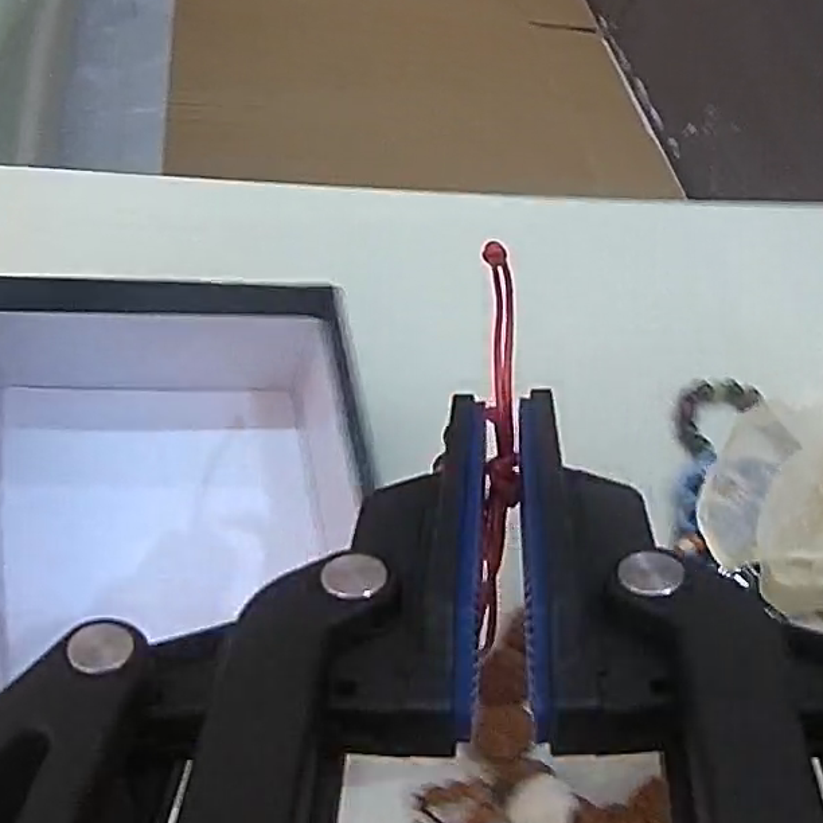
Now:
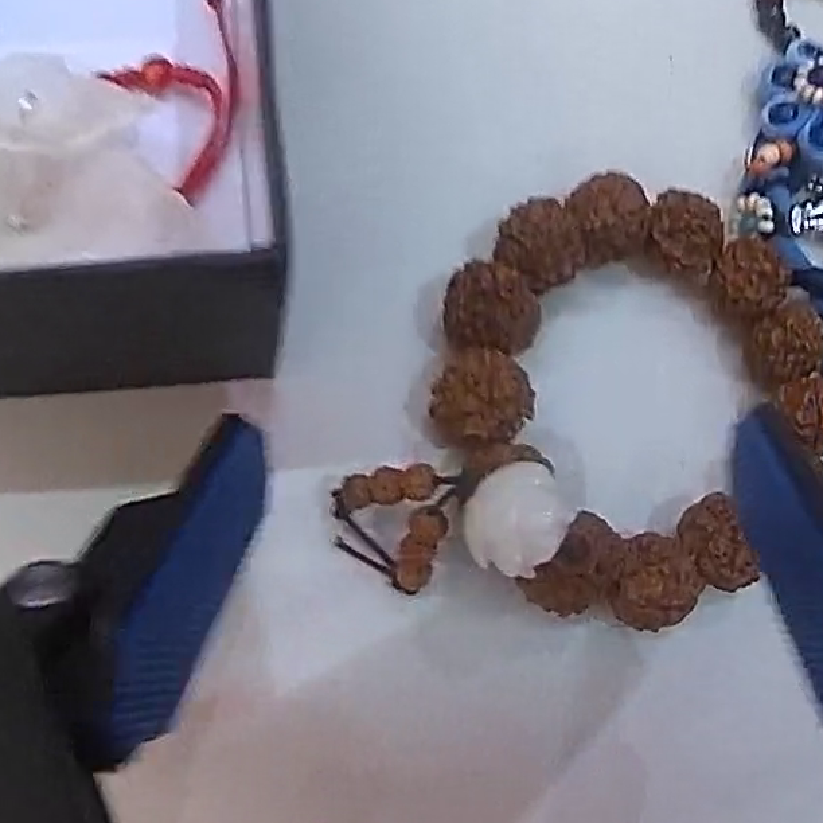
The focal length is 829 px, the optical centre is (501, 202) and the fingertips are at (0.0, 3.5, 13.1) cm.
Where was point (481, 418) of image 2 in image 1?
[507, 746]
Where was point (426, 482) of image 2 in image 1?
[479, 788]
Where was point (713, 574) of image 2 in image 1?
out of view
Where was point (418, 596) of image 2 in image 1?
out of view
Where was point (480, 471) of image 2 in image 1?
[510, 778]
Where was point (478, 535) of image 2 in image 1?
[515, 817]
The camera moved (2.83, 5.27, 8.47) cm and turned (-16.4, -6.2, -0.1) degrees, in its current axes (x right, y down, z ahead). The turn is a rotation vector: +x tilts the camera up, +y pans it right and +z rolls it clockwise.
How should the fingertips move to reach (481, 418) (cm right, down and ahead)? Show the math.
Match in image 1: (507, 746)
Lens distortion: significant, but it mostly cancels in the depth
Without the rotation = (507, 746) rotated by (16.4, 6.2, 0.1) degrees = (591, 456)
Parallax in x = 591 - 481 = 110 px
Pixels from centre = 591 - 501 = 90 px
Depth = (focal length * move right - pixels from centre * move ahead) / parallax = (829 * 2.83 - 90 * 8.47) / 110 = (2346.07 - 762.3) / 110 = 1583.77 / 110 = 14.4 cm
Right of the camera = (x - centre x) * depth / focal length = (481 - 501) * 14.4 / 829 = -0.3 cm
Down from the camera = (y - centre y) * depth / focal length = (418 - 202) * 14.4 / 829 = 3.8 cm
Offset = (right, down, depth) - fingertips = (-0.3, 3.8, 14.4) - (0.0, 3.5, 13.1) = (-0.3, 0.3, 1.3) cm
Between the fingers? maybe
